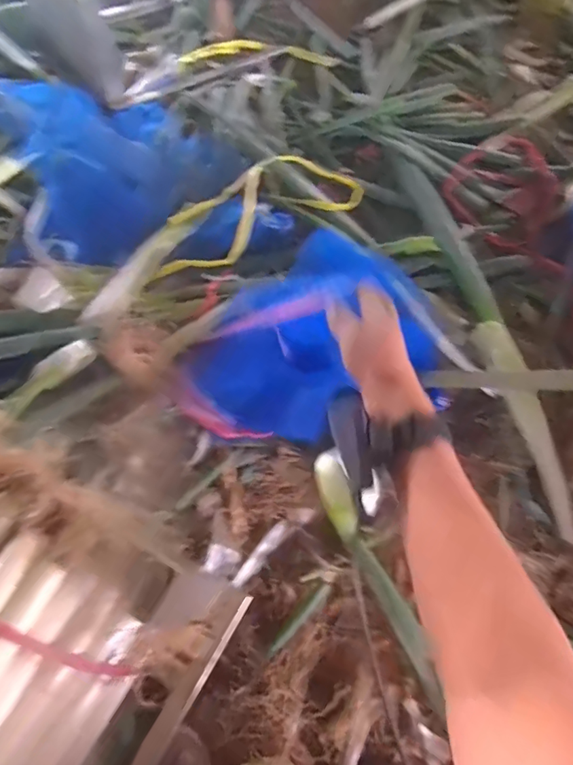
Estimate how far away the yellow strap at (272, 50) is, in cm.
98.6
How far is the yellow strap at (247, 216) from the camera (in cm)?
78.5
